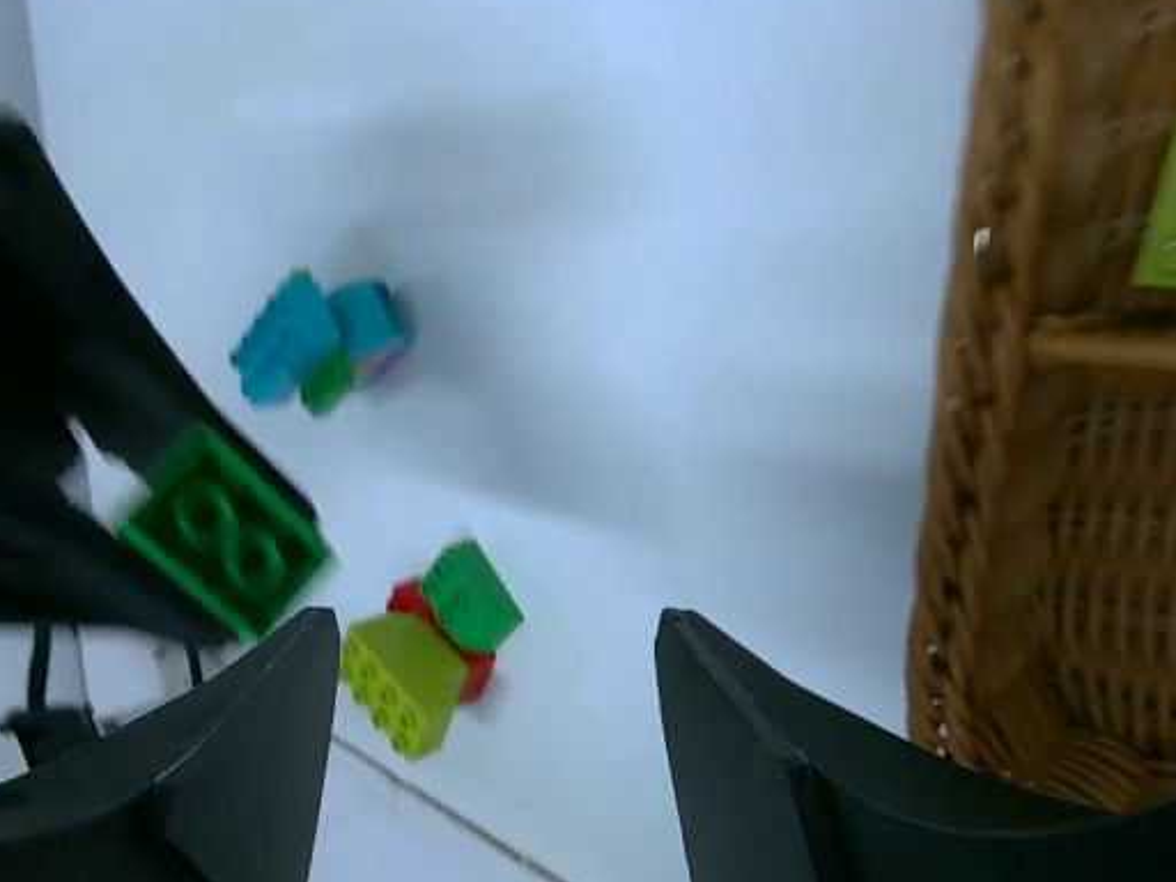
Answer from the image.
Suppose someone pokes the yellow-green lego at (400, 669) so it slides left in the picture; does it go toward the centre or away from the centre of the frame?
Away from the centre

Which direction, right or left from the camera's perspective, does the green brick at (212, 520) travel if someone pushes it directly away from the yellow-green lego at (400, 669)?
Left

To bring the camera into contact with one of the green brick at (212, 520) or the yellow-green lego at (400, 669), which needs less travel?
The green brick

